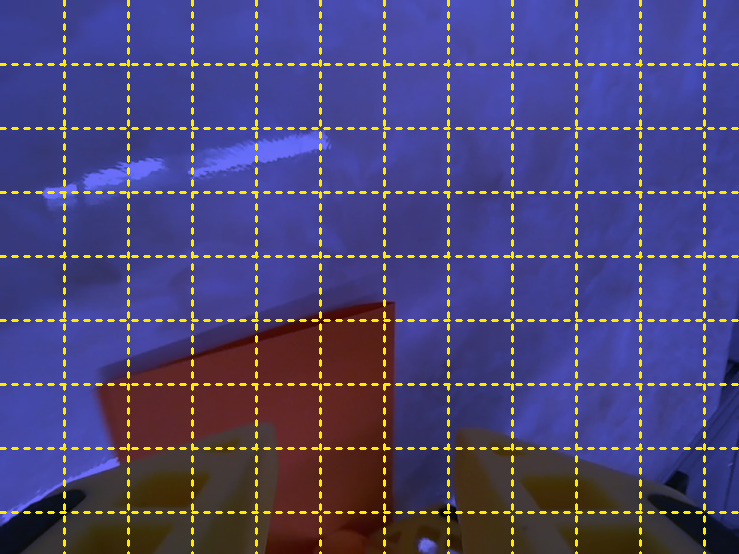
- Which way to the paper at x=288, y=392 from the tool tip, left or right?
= left
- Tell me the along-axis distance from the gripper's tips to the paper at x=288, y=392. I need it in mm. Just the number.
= 51
